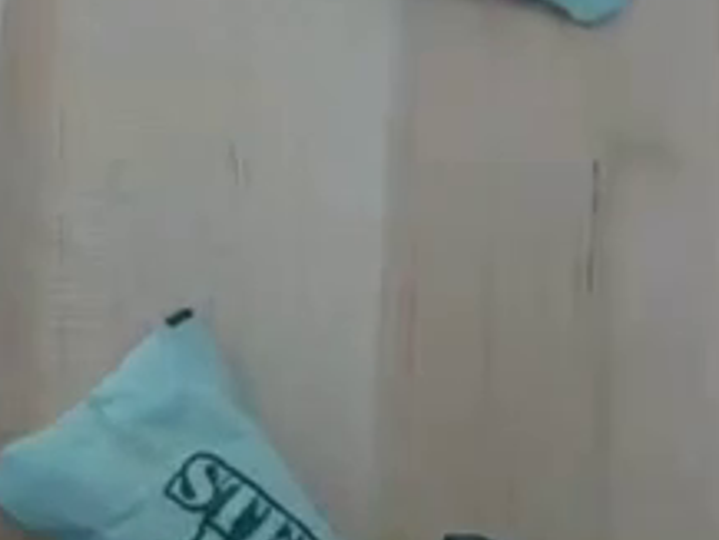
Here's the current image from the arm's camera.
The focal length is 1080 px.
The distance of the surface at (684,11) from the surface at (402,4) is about 4 cm.
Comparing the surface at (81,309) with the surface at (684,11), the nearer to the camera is the surface at (81,309).
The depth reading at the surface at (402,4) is 14 cm.
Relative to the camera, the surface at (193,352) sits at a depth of 11 cm.
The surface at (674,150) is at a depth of 14 cm.
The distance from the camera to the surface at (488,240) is 13 cm.
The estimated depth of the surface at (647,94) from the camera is 14 cm.
